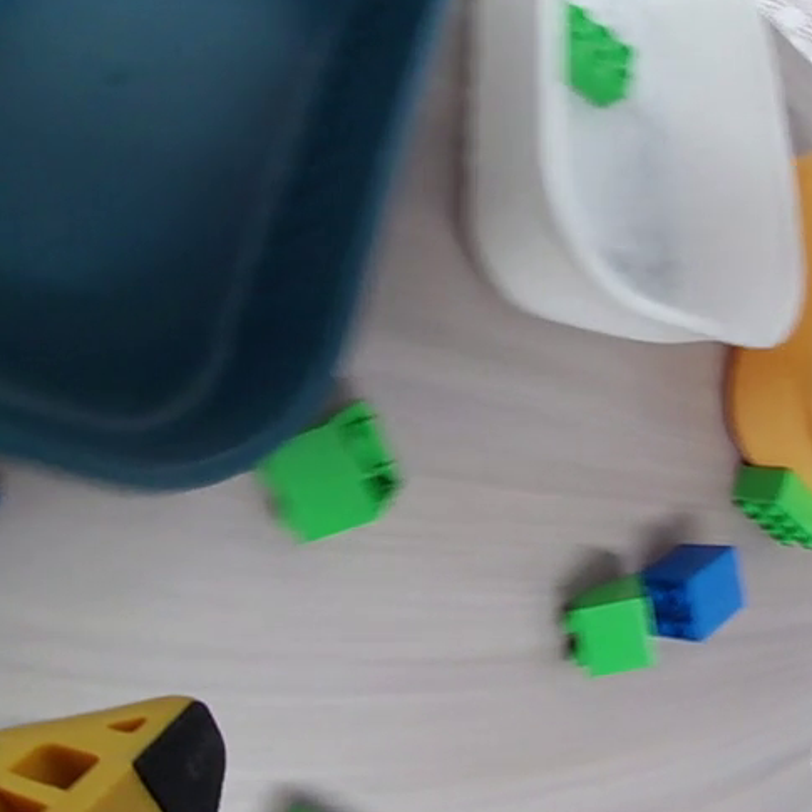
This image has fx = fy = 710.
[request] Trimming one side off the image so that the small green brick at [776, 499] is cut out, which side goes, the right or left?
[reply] Right.
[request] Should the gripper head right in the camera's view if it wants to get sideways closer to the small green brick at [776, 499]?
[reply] Yes.
